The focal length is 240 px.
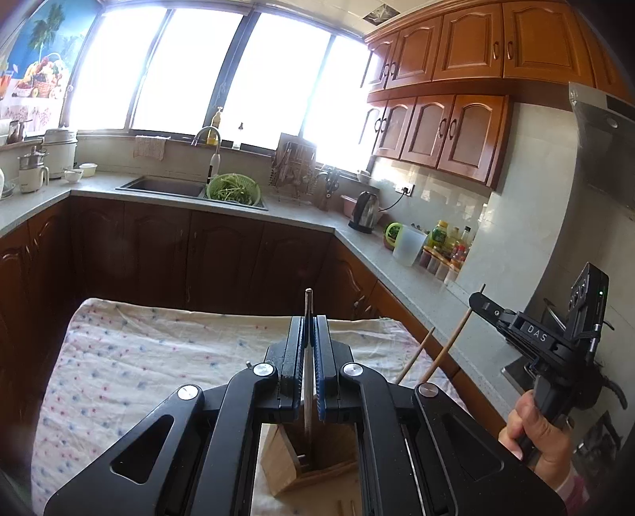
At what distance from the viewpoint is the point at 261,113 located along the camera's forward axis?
5.052 ft

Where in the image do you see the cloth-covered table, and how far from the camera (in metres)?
(139,357), 0.323 metres

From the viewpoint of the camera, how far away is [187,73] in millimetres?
1244

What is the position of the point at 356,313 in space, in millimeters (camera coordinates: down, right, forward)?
(222, 215, 991)

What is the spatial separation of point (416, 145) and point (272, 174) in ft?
2.810

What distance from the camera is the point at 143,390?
0.275 metres

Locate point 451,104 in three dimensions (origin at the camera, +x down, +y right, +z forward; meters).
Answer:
(-0.749, 0.703, 0.847)

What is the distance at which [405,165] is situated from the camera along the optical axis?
157.0cm

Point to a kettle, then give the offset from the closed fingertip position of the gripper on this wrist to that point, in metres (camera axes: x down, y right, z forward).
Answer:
(365,206), offset (-0.336, 0.339, 1.200)

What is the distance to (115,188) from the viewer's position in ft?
3.004

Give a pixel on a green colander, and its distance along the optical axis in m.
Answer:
[234, 189], 1.294 m

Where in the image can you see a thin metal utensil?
(308,306)

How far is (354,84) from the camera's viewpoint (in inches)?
59.55

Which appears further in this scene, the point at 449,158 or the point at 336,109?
the point at 336,109

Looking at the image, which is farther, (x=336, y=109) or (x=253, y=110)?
(x=336, y=109)

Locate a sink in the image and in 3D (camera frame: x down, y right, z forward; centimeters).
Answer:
(167, 187), at (-43.9, -82.6, 125.4)

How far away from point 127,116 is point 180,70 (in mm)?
515

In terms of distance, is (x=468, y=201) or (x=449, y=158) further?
(x=468, y=201)

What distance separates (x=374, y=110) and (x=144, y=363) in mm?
1877

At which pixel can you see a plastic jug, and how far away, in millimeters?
(409, 248), 1025 millimeters

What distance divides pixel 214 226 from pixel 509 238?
4.121 ft

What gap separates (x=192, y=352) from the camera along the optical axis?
0.381 m

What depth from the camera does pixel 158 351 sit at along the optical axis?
1.159 feet
